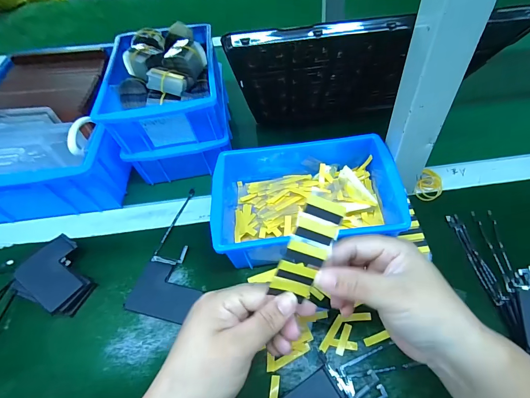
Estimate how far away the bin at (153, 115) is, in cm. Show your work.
Edges: (91, 113), (226, 112)
Real size ~ 17.9 cm
Size in pixels = sqrt((226 - 91)**2 + (113 - 112)**2) = 135 px
Focal length ~ 300 px
Depth = focal length * real size / size in pixels = 300 * 17.9 / 135 = 39.8 cm
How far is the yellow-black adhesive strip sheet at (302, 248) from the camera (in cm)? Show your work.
Edges: (321, 197), (279, 294)
Real size ~ 7.6 cm
Size in pixels = sqrt((321 - 279)**2 + (294 - 197)**2) = 106 px
Depth = focal length * real size / size in pixels = 300 * 7.6 / 106 = 21.5 cm
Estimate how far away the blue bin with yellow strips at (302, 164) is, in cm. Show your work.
Edges: (209, 221), (408, 197)
Real size ~ 23.7 cm
Size in pixels = sqrt((408 - 209)**2 + (221 - 197)**2) = 200 px
Depth = focal length * real size / size in pixels = 300 * 23.7 / 200 = 35.5 cm
